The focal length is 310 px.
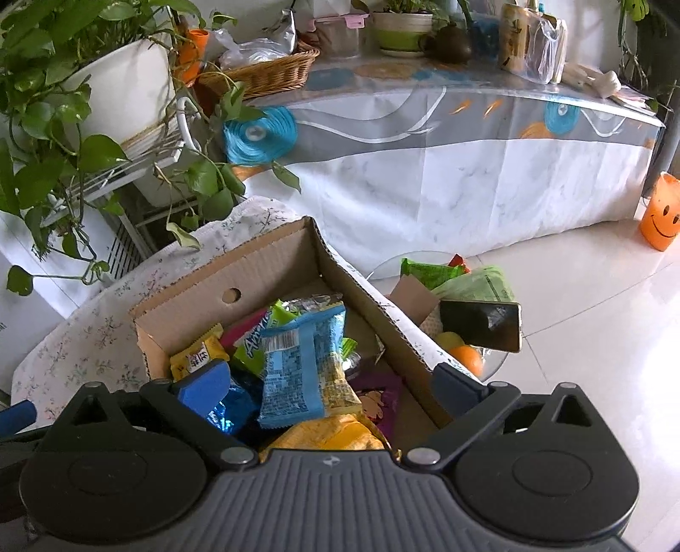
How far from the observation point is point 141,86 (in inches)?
10.84

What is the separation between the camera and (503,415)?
6.9cm

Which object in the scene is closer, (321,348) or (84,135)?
(321,348)

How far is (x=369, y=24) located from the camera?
486 millimetres

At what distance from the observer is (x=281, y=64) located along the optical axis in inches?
14.66

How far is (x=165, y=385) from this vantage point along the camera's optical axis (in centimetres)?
8.5

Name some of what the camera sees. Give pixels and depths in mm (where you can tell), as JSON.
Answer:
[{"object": "bright foil snack packets", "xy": [297, 364], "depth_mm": 203}, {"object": "black phone", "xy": [480, 325], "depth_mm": 450}, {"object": "orange smiley-face cup", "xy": [661, 212]}, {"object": "wicker basket", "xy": [267, 74], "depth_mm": 383}, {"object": "orange fruit", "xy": [467, 359]}, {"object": "brown corrugated cardboard box", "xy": [272, 259], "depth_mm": 291}]

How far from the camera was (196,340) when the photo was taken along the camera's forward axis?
298 mm

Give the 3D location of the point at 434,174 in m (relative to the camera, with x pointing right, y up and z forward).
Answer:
(0.184, 0.204, 0.508)

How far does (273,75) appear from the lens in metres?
0.388

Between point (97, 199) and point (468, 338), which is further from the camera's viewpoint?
point (468, 338)

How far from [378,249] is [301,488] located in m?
0.594

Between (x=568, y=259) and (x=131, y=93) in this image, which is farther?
(x=568, y=259)

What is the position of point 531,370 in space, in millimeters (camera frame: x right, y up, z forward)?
(400, -161, 525)

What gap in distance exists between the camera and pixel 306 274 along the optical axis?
326 millimetres

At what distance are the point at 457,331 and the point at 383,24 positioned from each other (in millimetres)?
626

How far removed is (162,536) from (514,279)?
777 mm

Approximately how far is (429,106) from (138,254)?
0.715 meters
